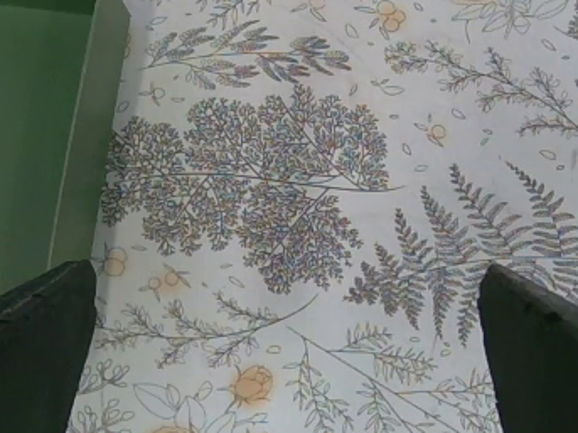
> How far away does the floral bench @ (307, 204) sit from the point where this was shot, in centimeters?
33.9 centimeters
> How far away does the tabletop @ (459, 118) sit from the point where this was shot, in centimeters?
34.2 centimeters
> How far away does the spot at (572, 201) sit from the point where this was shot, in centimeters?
33.9 centimeters
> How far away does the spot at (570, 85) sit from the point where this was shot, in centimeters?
34.3 centimeters
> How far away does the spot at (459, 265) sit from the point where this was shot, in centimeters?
33.7 centimeters
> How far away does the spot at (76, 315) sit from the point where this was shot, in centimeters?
13.8 centimeters
